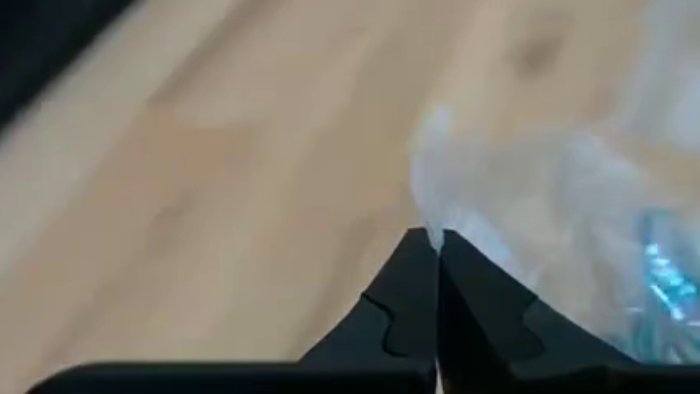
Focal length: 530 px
Comparing how far the spot at pixel (x=363, y=137) and the spot at pixel (x=676, y=316) are from the camera, the nearer is the spot at pixel (x=676, y=316).
Between the spot at pixel (x=110, y=117) and the spot at pixel (x=348, y=339), the greater distance from the camera belongs to the spot at pixel (x=110, y=117).
A string stretched from the spot at pixel (x=348, y=339) to the spot at pixel (x=110, y=117) would measure 0.24 m.
Seen from the camera, the spot at pixel (x=235, y=224) lies at a depth of 0.23 m.
Measured from the camera, the spot at pixel (x=30, y=248) is 0.23 m away.
